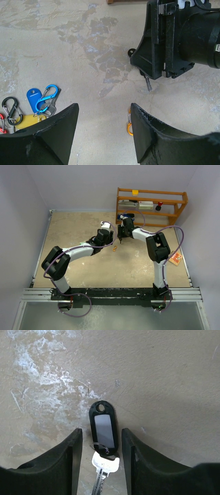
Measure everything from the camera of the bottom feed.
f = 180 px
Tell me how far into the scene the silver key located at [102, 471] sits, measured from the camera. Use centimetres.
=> around 16.5 centimeters
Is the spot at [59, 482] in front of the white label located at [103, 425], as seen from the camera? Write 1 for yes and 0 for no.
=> 1
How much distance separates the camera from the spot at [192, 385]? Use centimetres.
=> around 13.6 centimeters
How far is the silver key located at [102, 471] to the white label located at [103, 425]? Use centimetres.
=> around 4.5 centimeters
